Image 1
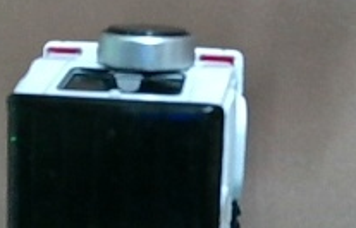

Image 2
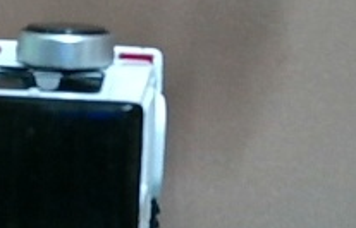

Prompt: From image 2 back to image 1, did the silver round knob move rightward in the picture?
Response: yes

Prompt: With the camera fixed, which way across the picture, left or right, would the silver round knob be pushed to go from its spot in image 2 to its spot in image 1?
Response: right

